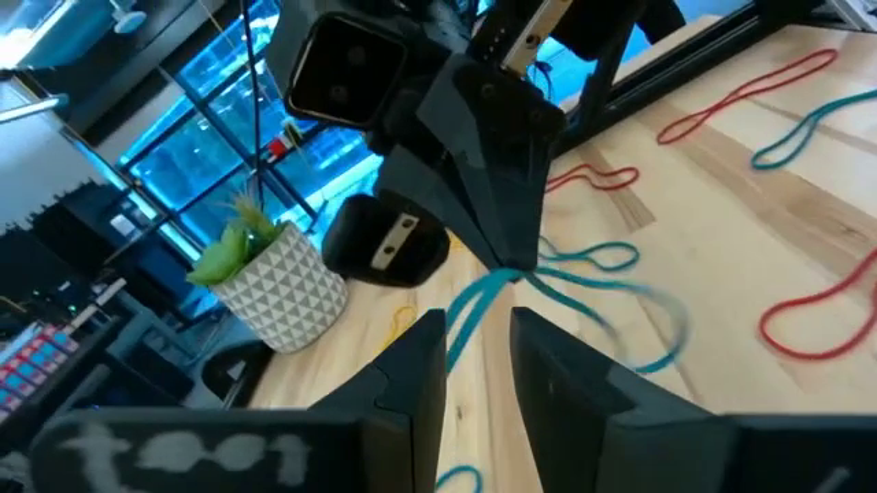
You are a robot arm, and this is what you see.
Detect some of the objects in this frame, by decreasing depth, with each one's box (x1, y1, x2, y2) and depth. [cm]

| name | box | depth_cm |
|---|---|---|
| green succulent plant | [186, 193, 288, 286] | 54.0 |
| white patterned plant pot | [211, 223, 347, 353] | 53.7 |
| red string | [656, 49, 839, 145] | 44.1 |

